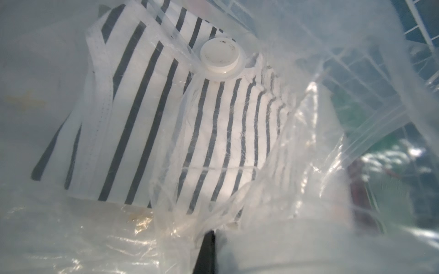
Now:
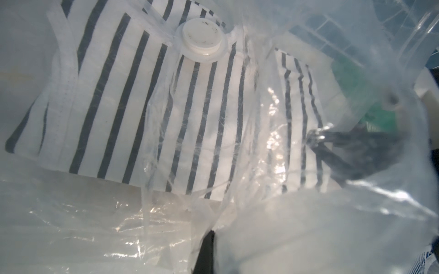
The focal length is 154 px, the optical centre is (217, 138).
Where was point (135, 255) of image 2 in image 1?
out of view
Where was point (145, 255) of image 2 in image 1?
out of view
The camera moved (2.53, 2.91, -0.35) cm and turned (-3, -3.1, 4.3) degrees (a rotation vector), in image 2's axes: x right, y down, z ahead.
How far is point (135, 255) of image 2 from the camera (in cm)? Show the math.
Match in image 1: out of view, so can't triangulate
Estimated depth ≈ 14.4 cm
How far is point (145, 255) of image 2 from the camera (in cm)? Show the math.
Match in image 1: out of view, so can't triangulate
Estimated depth ≈ 14.7 cm
